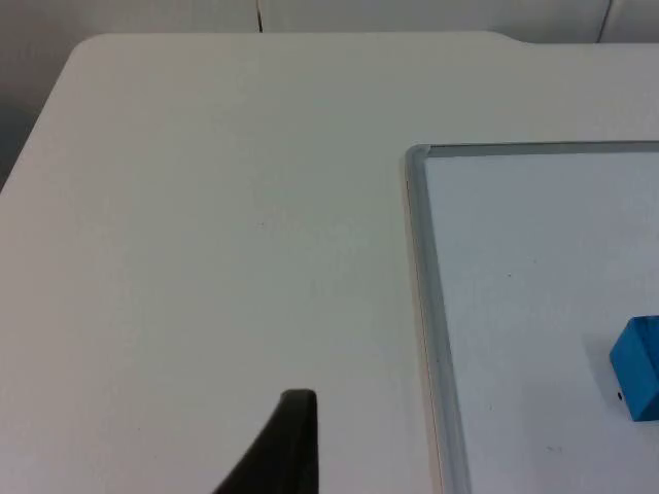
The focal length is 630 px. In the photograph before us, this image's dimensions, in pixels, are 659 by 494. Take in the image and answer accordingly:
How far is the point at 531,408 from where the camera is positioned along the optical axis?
1.359 ft

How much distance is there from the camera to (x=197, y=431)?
403 mm

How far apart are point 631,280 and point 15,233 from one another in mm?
490

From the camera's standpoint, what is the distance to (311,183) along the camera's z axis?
0.565 meters

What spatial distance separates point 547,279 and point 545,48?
34.8 cm

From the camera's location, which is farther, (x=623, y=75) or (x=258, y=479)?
(x=623, y=75)

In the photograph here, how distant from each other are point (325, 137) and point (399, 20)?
224 mm

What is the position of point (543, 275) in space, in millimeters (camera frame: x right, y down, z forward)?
(162, 13, 490)

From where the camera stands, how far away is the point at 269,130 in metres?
0.617

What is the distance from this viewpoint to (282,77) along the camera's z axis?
679mm

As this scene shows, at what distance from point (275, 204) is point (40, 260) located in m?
0.192

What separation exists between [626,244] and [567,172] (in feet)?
0.301

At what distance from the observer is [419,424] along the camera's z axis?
408 mm

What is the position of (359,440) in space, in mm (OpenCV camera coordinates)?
(17, 116, 400)

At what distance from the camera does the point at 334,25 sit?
2.442ft

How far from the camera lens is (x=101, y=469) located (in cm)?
38.6

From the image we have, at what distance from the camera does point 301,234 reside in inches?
20.56

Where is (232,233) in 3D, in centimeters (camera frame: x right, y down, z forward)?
(-8.4, -2.1, 52.3)

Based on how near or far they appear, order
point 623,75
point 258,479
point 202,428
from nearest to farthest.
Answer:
point 258,479
point 202,428
point 623,75

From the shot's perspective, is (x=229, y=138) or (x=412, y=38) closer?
(x=229, y=138)

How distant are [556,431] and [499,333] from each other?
78 millimetres

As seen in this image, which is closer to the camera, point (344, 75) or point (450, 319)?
point (450, 319)

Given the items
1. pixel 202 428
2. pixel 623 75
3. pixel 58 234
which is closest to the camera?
pixel 202 428
